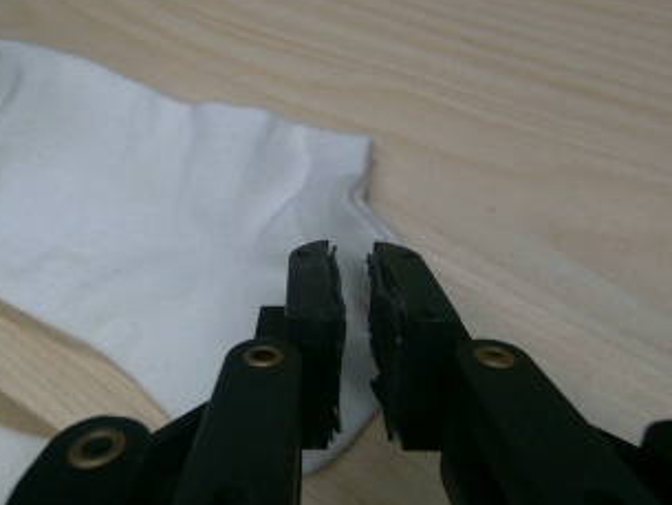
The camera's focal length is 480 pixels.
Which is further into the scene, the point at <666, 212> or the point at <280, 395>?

point at <666, 212>

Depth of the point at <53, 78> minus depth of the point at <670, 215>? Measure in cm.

3.2

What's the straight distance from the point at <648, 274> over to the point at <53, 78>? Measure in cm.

19.4

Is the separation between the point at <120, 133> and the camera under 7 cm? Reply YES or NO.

NO.

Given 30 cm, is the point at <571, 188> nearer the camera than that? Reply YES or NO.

YES.

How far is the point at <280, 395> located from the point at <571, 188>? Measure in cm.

11.0

